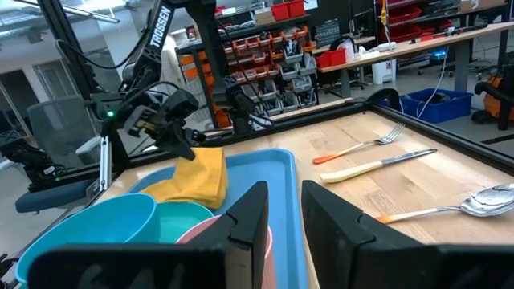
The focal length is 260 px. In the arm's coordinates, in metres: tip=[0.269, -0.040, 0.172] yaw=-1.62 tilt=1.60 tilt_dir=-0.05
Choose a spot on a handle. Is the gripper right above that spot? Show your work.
Handle: pixel (334, 177)
Spot straight below the gripper: below the picture
Gap right in the picture ~ 0.081 m
Gap up in the picture ~ 0.286 m
Picture right, in the arm's axes = (cos(yaw), sin(yaw)) = (cos(-1.62), sin(-1.62)) = (-0.049, -0.999)
Picture up, in the arm's axes = (-sin(yaw), cos(yaw)) = (0.999, -0.049)
Move = gap right * picture right + gap up * picture up = 0.081 * (-0.049, -0.999) + 0.286 * (0.999, -0.049) = (0.282, -0.095) m
Goal = tip + move = (0.269, -0.040) + (0.282, -0.095) = (0.551, -0.135) m
Length of the move = sqrt(0.282**2 + (-0.095)**2) = 0.298 m
Lined up (within 0.02 m)? 0.298 >= 0.02, so no
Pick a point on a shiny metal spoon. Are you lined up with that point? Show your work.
Shiny metal spoon: pixel (491, 201)
Spot straight below the gripper: below the picture
Gap right in the picture ~ 0.222 m
Gap up in the picture ~ 0.153 m
Picture right, in the arm's axes = (cos(yaw), sin(yaw)) = (cos(-1.62), sin(-1.62)) = (-0.049, -0.999)
Picture up, in the arm's axes = (-sin(yaw), cos(yaw)) = (0.999, -0.049)
Move = gap right * picture right + gap up * picture up = 0.222 * (-0.049, -0.999) + 0.153 * (0.999, -0.049) = (0.142, -0.229) m
Goal = tip + move = (0.269, -0.040) + (0.142, -0.229) = (0.411, -0.269) m
Length of the move = sqrt(0.142**2 + (-0.229)**2) = 0.269 m
Lined up (within 0.02 m)? 0.269 >= 0.02, so no
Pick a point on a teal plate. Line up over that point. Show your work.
Teal plate: pixel (182, 215)
Spot straight below the gripper: below the picture
Gap right in the picture ~ -0.168 m
Gap up in the picture ~ 0.252 m
Picture right, in the arm's axes = (cos(yaw), sin(yaw)) = (cos(-1.62), sin(-1.62)) = (-0.049, -0.999)
Picture up, in the arm's axes = (-sin(yaw), cos(yaw)) = (0.999, -0.049)
Move = gap right * picture right + gap up * picture up = -0.168 * (-0.049, -0.999) + 0.252 * (0.999, -0.049) = (0.260, 0.155) m
Goal = tip + move = (0.269, -0.040) + (0.260, 0.155) = (0.529, 0.115) m
Length of the move = sqrt(0.260**2 + 0.155**2) = 0.303 m
Lined up before moving (within 0.02 m)? 0.303 >= 0.02, so no
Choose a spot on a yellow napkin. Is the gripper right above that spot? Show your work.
Yellow napkin: pixel (197, 185)
Spot straight below the gripper: below the picture
Gap right in the picture ~ -0.150 m
Gap up in the picture ~ 0.309 m
Picture right, in the arm's axes = (cos(yaw), sin(yaw)) = (cos(-1.62), sin(-1.62)) = (-0.049, -0.999)
Picture up, in the arm's axes = (-sin(yaw), cos(yaw)) = (0.999, -0.049)
Move = gap right * picture right + gap up * picture up = -0.150 * (-0.049, -0.999) + 0.309 * (0.999, -0.049) = (0.316, 0.135) m
Goal = tip + move = (0.269, -0.040) + (0.316, 0.135) = (0.585, 0.095) m
Length of the move = sqrt(0.316**2 + 0.135**2) = 0.344 m
Lined up (within 0.02 m)? 0.344 >= 0.02, so no
